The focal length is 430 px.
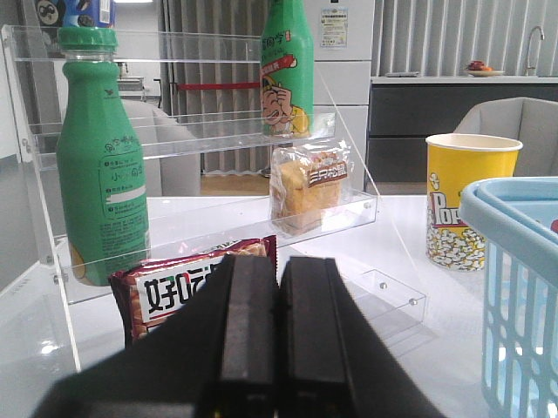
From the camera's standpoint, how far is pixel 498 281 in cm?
31.0

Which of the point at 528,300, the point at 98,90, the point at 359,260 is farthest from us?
the point at 359,260

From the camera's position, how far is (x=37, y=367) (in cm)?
41.1

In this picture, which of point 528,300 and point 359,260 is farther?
point 359,260

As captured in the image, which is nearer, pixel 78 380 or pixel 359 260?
pixel 78 380

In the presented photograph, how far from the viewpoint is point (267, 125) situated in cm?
50.7

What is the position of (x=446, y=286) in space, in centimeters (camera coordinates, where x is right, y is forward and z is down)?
(21.9, 56.4, 12.6)

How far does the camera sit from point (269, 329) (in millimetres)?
85

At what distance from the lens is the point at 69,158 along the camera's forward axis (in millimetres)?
329

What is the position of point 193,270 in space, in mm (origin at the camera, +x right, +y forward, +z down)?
(-69, 342, 64)

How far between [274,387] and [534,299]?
0.829ft

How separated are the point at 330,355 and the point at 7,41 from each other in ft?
1.45

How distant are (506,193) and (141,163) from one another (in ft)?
0.98

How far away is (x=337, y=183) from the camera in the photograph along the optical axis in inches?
18.60

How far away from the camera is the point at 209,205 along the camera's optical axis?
90.6 cm

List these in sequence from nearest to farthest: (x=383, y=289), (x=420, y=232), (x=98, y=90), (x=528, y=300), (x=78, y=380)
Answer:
(x=78, y=380) < (x=528, y=300) < (x=98, y=90) < (x=383, y=289) < (x=420, y=232)

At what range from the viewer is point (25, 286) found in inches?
22.00

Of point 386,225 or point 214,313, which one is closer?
point 214,313

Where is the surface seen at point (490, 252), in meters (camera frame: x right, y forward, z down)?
(0.153, 0.313, 0.046)

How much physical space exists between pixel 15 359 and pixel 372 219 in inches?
15.92

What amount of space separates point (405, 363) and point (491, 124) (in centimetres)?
147.7

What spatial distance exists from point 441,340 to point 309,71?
33.2 centimetres

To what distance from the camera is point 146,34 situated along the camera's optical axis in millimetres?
464
